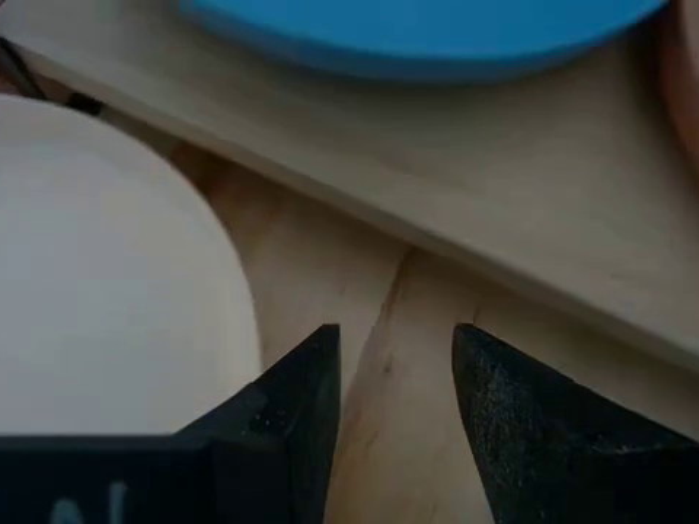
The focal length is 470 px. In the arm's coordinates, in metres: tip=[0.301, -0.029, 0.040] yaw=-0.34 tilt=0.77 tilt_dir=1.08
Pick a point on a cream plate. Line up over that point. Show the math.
Cream plate: at (37, 262)
Where the gripper would land: (374, 378)
Gap right in the image ~ -0.106 m
Gap up in the image ~ 0.032 m
Image right, in the arm's axes = (cos(yaw), sin(yaw)) = (cos(-0.34), sin(-0.34)) = (0.943, -0.333)
Image up, in the arm's axes = (-sin(yaw), cos(yaw)) = (0.333, 0.943)
Move = gap right * image right + gap up * image up = -0.106 * (0.943, -0.333) + 0.032 * (0.333, 0.943) = (-0.089, 0.065) m
New position = tip + move = (0.301, -0.029) + (-0.089, 0.065) = (0.212, 0.036) m
Length of the move = sqrt((-0.089)**2 + 0.065**2) = 0.110 m
Lined up before moving (within 0.02 m)? 0.110 >= 0.02, so no
